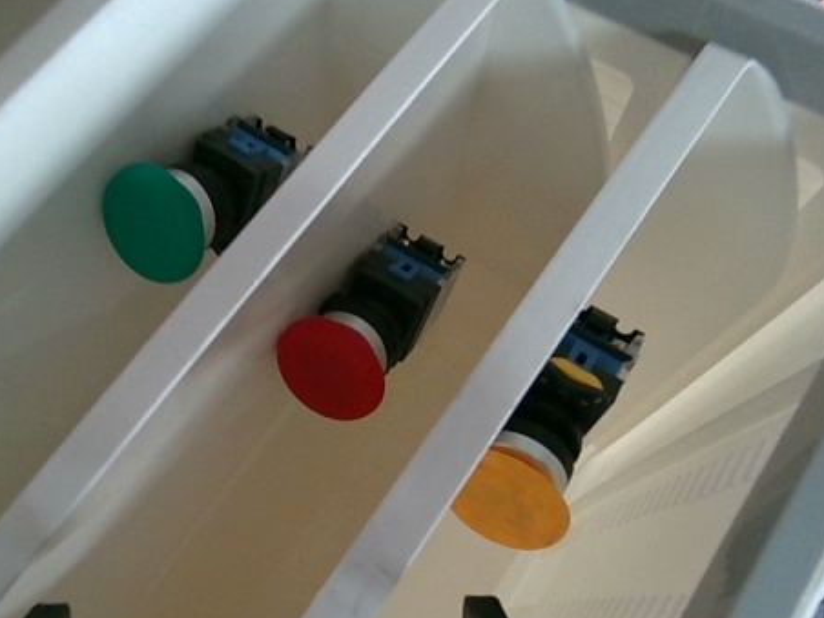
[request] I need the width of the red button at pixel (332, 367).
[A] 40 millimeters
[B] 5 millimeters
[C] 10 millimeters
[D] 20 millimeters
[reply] A
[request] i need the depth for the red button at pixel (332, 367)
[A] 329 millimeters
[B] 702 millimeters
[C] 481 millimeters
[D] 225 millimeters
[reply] D
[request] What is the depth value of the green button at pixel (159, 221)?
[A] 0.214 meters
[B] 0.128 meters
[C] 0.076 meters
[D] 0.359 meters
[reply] A
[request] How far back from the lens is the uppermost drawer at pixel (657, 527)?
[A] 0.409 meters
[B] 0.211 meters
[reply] B
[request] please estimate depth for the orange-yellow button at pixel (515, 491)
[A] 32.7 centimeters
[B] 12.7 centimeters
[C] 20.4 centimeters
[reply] C
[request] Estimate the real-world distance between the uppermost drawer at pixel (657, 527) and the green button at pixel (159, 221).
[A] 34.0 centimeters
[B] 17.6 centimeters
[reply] B
